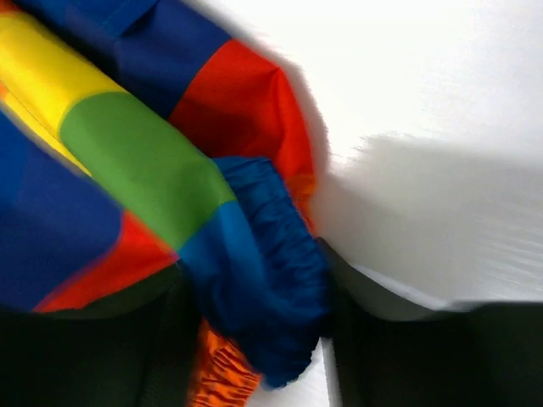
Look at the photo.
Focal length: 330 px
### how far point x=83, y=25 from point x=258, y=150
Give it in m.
0.096 metres.

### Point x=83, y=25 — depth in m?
0.145 metres.

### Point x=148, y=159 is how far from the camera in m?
0.114 metres.

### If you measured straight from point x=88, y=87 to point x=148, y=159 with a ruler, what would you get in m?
0.042 metres.

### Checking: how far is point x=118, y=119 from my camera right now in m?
0.120 metres.

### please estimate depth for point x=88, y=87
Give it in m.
0.126 metres.

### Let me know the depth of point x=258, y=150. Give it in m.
0.142 metres.

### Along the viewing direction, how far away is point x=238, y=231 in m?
0.108 metres.

